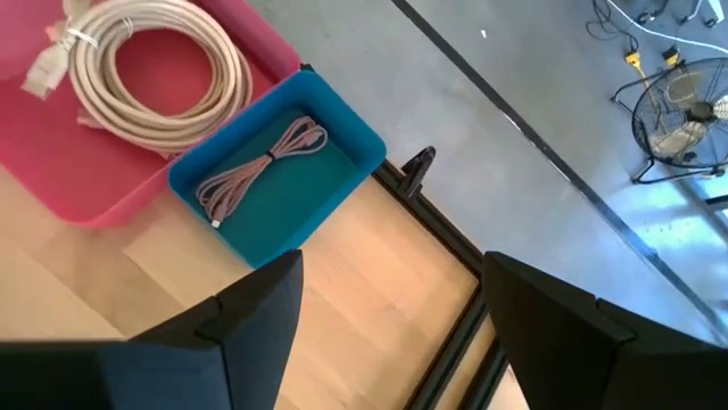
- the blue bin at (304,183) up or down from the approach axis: down
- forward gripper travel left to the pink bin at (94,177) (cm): 23.4
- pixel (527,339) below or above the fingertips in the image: below
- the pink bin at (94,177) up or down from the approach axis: down
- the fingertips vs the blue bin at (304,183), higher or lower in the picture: lower
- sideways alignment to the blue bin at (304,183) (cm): left by 7.7
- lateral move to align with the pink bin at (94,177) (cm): left by 26.2
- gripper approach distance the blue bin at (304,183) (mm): 302
